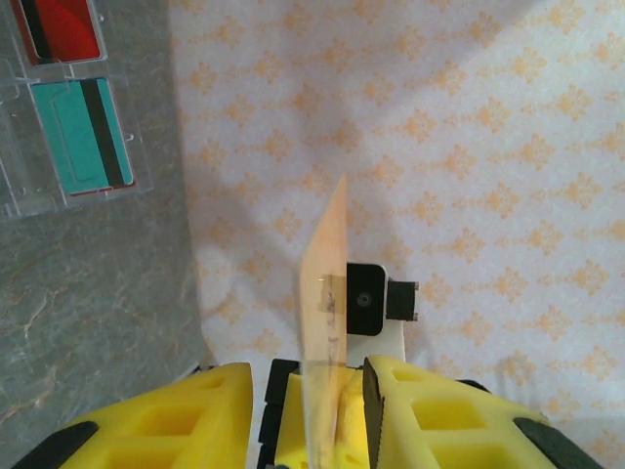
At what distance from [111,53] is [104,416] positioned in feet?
1.76

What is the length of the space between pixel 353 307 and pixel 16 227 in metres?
0.30

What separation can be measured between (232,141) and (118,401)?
46.0 centimetres

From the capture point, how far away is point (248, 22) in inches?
27.39

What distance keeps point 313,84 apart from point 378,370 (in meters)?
0.67

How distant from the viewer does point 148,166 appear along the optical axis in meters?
0.54

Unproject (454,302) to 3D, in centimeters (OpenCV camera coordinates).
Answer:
(25.3, 11.6, 66.1)

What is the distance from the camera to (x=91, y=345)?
39.5cm

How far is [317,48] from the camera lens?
0.68 m

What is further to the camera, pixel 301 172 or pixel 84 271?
pixel 301 172

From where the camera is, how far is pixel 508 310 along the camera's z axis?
0.65 meters

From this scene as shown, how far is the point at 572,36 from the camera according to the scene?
24.35 inches

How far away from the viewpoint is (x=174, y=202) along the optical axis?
0.61 meters

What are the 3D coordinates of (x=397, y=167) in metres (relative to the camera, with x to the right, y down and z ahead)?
(0.156, -0.118, 0.666)

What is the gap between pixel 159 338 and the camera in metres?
0.53

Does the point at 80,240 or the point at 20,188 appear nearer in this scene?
the point at 20,188

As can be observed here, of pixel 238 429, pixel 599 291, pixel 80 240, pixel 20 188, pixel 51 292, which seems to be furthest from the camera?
pixel 599 291

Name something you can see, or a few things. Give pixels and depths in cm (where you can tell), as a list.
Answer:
- red card (59, 29): 29.5 cm
- clear tray (15, 191)
